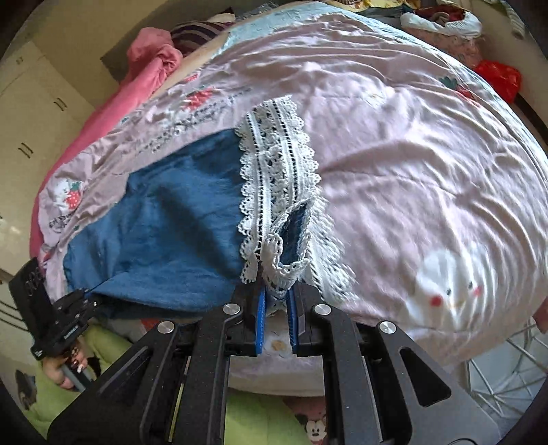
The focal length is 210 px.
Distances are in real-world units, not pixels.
Quick check: how far is the spot at (229,132) from the spot at (217,322)? Reply in plain English.
Around 21.4 cm, point to point.
Where along the depth axis is the spot at (217,322), counting from the camera? Reply in plain English.
It's about 6.8 cm away.
Length of the straight line joining the spot at (216,311) and the spot at (121,165)? Reply in plain English.
Looks like 49.1 cm.
Tell me which of the spot at (339,206) and the spot at (216,311) is more distant from the lens. Reply in plain English.
The spot at (339,206), it's more distant.
